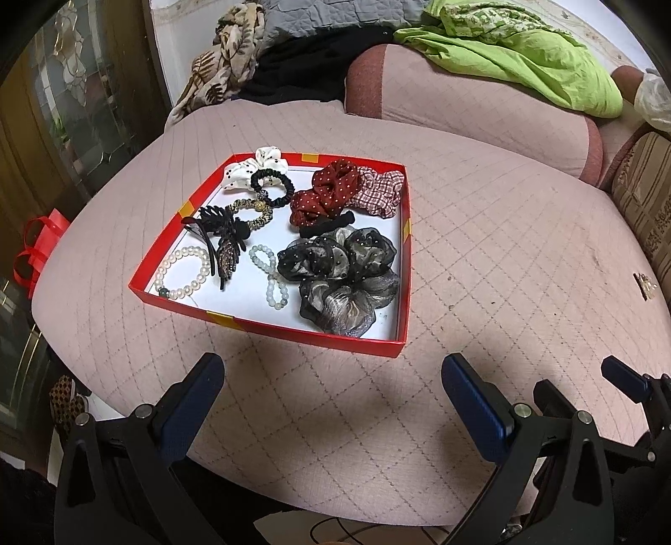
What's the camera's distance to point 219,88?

22.5 in

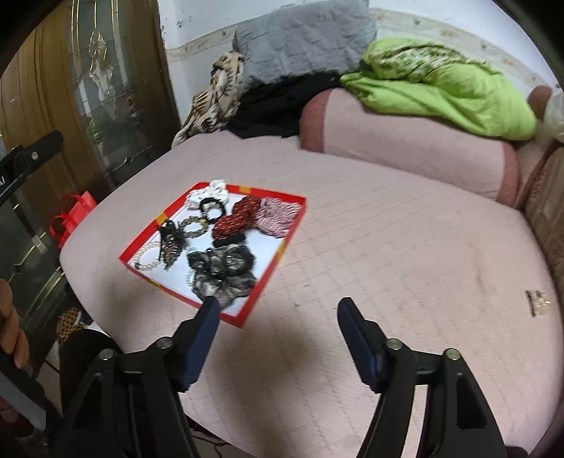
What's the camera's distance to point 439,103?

15.4 in

